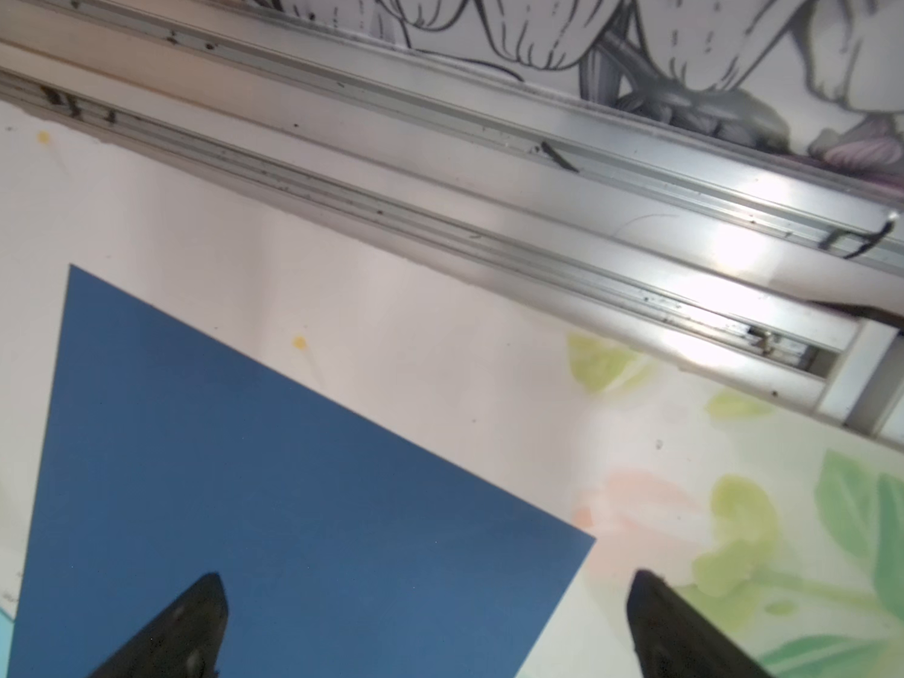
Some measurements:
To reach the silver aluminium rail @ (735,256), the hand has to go right.
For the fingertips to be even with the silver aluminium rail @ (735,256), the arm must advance eight centimetres.
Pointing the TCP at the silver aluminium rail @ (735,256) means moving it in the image up.
